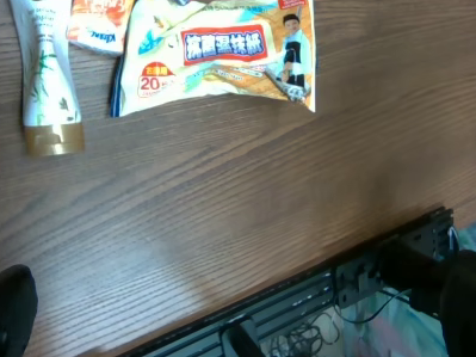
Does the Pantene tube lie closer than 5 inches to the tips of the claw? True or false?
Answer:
false
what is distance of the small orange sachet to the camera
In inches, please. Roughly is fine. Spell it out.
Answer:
fourteen inches
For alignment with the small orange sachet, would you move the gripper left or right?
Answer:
left
